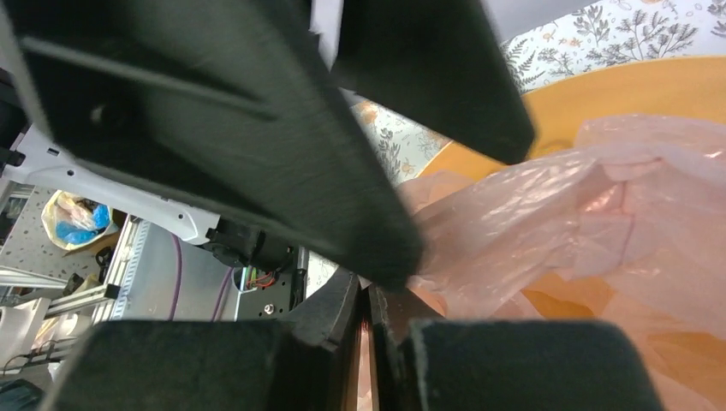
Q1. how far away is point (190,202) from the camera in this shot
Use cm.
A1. about 7.3 cm

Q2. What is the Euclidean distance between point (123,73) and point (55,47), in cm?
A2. about 1.4 cm

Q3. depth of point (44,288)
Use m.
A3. about 1.765 m

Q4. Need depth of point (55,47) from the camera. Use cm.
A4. about 6.4 cm

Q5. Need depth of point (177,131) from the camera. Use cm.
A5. about 7.5 cm

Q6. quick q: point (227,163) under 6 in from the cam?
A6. yes

